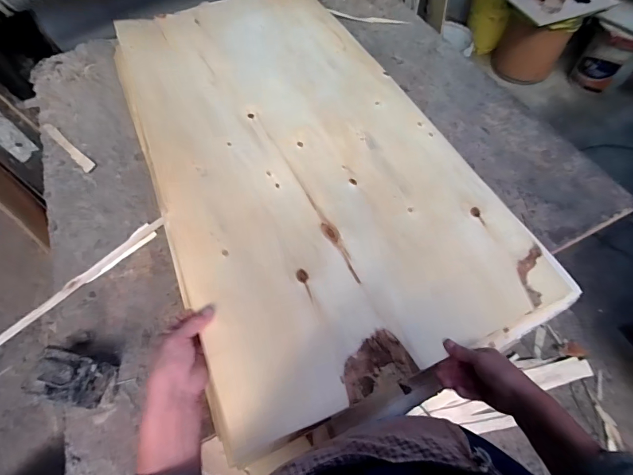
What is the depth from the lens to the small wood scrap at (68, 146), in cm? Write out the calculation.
Edges: (45, 123), (92, 171)
Real size across the view ≈ 17.5 cm
Size in pixels = √((92 − 45)² + (171 − 123)²) = 67 px
Focal length ≈ 340 px
Depth = focal length × real size / size in pixels = 340 × 17.5 / 67 = 88.8 cm
